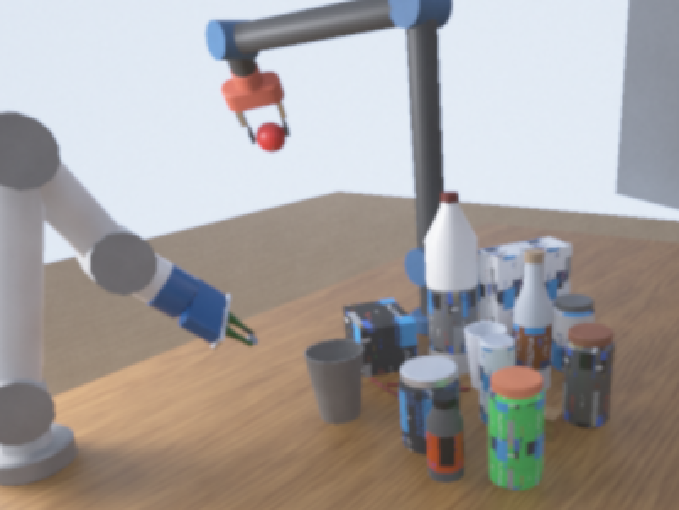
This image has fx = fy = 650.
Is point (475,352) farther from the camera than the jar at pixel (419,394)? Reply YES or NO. YES
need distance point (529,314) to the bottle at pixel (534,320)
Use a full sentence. As the crow flies, point (529,314) to the bottle at pixel (534,320) is 11 mm.
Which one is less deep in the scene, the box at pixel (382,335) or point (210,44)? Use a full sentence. From the camera's viewpoint, the closer of the box at pixel (382,335) and point (210,44) is the box at pixel (382,335).
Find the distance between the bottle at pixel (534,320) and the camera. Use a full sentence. Seen from the camera, the bottle at pixel (534,320) lies at a depth of 989 mm.
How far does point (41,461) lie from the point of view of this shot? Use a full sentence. Point (41,461) is at a depth of 921 mm.
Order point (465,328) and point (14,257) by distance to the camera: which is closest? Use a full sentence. Between point (465,328) and point (14,257), the lens is nearest to point (14,257).
